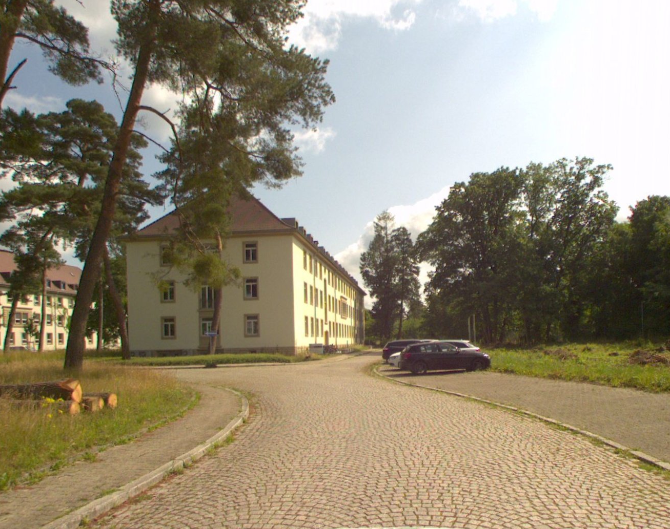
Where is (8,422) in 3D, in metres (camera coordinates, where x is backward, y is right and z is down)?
(-6.68, -4.25, 2.07)

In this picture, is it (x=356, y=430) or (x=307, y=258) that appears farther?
(x=307, y=258)

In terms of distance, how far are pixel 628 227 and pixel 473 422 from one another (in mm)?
70324

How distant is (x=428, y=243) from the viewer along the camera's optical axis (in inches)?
2770

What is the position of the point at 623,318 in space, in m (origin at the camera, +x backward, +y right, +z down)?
(-65.57, 40.13, 7.26)

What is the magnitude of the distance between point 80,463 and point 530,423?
716 cm

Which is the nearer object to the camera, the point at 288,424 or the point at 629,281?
the point at 288,424

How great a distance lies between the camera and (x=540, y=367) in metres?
19.7

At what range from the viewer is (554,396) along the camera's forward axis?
1222 centimetres

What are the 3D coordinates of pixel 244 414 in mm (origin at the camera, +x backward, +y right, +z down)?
(-10357, -1891, 3149)

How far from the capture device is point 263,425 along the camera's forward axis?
30.1 ft

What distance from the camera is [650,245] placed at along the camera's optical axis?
55911 mm

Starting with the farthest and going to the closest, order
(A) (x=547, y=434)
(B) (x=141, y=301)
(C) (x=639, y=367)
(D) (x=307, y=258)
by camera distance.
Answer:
(D) (x=307, y=258)
(B) (x=141, y=301)
(C) (x=639, y=367)
(A) (x=547, y=434)

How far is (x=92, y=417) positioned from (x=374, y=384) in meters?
10.6

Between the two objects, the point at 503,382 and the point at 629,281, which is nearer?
the point at 503,382

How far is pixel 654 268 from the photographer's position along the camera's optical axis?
56.8m

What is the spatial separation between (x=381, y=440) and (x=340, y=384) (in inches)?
398

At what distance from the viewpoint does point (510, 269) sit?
5611 centimetres

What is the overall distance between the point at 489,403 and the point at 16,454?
31.7 feet

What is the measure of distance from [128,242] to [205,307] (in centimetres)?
1001

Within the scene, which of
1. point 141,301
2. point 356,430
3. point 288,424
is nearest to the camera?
point 356,430

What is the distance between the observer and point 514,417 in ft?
29.8

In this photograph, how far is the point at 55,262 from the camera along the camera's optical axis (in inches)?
2737
